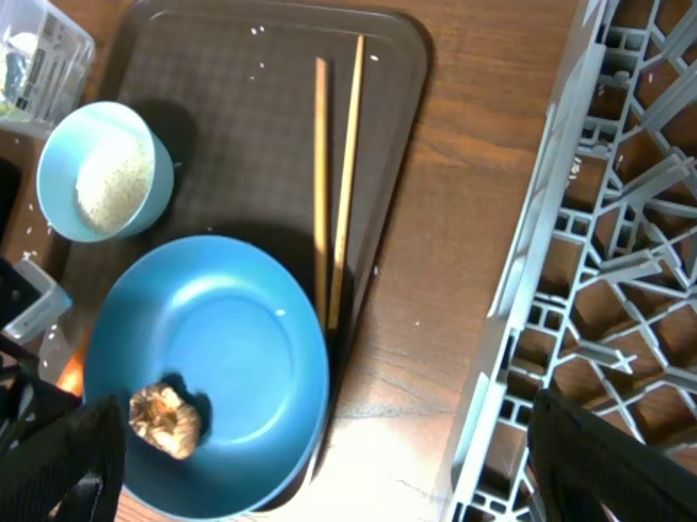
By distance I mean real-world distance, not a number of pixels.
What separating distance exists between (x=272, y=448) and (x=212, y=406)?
64 mm

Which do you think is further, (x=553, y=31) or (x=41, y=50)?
(x=41, y=50)

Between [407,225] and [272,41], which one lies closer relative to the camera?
[407,225]

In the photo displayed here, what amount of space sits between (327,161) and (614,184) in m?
0.207

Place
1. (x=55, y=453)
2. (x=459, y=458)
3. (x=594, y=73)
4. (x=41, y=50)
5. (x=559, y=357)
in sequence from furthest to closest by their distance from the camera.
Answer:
(x=41, y=50) > (x=559, y=357) > (x=459, y=458) > (x=594, y=73) > (x=55, y=453)

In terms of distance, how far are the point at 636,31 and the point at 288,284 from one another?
297 millimetres

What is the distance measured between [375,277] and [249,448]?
0.167 m

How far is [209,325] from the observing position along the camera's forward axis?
39.0 centimetres

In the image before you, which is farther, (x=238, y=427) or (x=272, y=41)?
(x=272, y=41)

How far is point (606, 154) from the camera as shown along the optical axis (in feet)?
1.066

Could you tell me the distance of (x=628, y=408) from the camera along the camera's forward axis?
0.316 m

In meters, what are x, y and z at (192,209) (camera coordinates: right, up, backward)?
(-0.137, 0.045, -0.408)

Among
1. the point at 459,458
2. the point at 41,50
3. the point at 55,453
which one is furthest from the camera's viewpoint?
the point at 41,50

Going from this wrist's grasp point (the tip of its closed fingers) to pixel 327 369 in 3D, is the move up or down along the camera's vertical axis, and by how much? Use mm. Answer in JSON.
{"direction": "down", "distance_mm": 40}

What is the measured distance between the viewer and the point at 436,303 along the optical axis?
14.04 inches

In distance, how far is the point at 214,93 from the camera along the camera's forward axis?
0.415 m

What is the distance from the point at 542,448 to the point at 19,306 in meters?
0.322

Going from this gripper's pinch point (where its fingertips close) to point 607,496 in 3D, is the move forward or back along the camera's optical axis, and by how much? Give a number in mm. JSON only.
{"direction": "back", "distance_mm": 21}

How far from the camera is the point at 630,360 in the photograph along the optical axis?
0.296m

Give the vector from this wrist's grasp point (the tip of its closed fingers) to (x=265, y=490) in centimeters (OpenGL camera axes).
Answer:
(-5.4, -12.6, -23.0)

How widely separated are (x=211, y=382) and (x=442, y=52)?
0.325 m

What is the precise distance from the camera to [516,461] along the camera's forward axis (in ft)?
1.068

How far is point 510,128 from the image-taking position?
0.358 m

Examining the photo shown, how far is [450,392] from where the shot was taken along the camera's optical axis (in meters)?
0.347

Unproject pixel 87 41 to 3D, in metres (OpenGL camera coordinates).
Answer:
(-0.250, 0.211, -0.438)

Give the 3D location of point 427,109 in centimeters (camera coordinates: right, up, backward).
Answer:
(6.2, 12.0, -37.3)

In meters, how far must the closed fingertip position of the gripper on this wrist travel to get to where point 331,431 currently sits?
0.286
